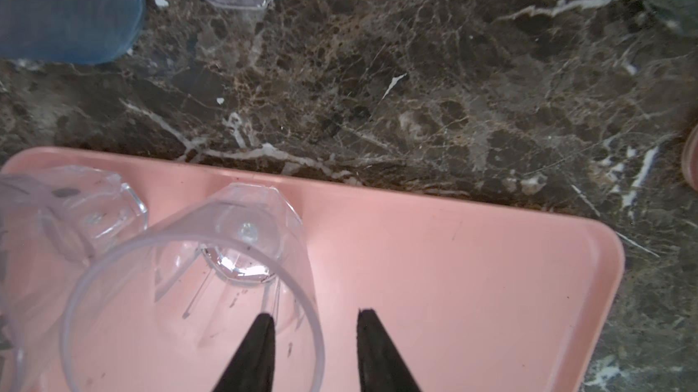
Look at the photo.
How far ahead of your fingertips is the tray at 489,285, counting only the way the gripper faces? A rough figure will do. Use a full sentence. In the gripper's forward direction, the gap from the tips to the tray at 489,285 measures 7 cm.
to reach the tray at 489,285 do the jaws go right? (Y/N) Y.
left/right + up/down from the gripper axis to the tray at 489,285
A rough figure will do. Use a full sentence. To line the gripper up with the tray at 489,285 in its own frame, it should move 12 cm right and 6 cm down.
